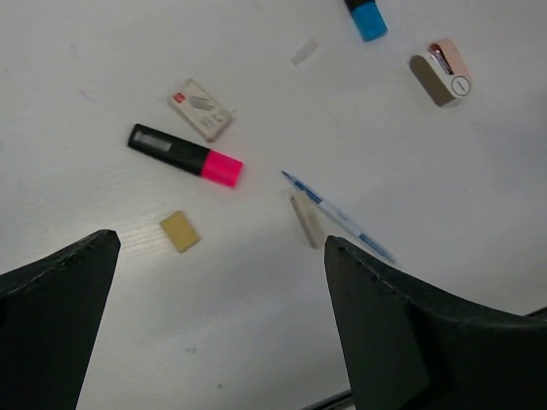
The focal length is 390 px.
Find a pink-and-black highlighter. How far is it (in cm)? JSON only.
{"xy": [193, 158], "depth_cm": 34.3}
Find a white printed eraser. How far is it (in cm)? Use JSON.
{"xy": [207, 116], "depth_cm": 34.9}
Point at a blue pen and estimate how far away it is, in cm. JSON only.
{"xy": [326, 207], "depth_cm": 36.4}
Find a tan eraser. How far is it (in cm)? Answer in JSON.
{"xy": [177, 226], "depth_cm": 33.7}
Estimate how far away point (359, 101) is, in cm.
38.4
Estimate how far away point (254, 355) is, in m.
0.34
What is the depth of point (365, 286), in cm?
10.3
